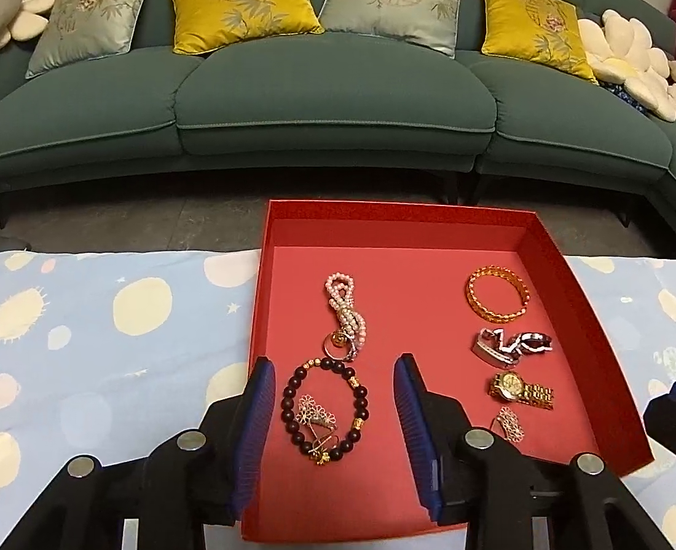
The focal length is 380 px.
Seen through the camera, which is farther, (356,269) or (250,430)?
(356,269)

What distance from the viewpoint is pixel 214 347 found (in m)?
0.26

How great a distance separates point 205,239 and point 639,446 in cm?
91.8

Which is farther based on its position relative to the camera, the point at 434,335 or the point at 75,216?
the point at 75,216

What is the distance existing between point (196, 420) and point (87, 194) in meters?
1.12

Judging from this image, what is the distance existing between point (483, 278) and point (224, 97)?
631mm

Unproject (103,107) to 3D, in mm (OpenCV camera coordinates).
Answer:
(-514, -368, 663)

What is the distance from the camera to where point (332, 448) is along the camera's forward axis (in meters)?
0.21

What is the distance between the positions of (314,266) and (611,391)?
9.83 inches

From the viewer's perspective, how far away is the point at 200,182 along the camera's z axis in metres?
1.06

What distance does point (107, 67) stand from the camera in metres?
0.75

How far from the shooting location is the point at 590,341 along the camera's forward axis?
23.4 centimetres

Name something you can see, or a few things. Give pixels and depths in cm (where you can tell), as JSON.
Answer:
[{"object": "shallow red cardboard tray", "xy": [603, 352], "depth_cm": 21.8}, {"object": "dark beaded bracelet", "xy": [326, 410]}]

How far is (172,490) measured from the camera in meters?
0.06

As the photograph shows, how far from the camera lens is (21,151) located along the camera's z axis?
25.51 inches

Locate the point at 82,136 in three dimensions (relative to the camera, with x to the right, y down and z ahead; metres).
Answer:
(-0.566, -0.307, 0.664)

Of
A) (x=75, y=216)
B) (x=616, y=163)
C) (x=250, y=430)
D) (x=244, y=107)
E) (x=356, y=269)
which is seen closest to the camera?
(x=250, y=430)

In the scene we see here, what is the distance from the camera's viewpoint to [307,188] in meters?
1.06
